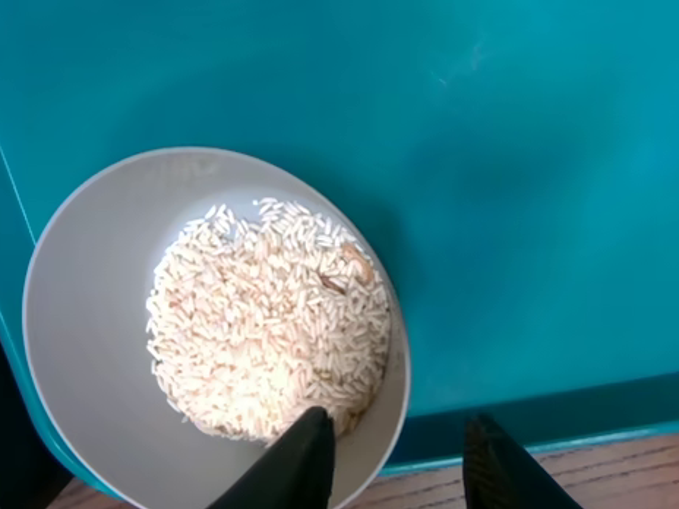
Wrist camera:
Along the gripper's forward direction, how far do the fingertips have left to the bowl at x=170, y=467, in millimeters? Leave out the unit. 45
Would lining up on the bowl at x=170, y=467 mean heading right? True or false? False.
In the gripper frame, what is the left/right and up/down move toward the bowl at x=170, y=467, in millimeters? left 79, down 62
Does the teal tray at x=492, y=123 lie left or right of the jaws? right
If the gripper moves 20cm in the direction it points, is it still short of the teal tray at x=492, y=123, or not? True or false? False.
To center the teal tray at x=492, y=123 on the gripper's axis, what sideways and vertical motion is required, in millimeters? right 32, up 44
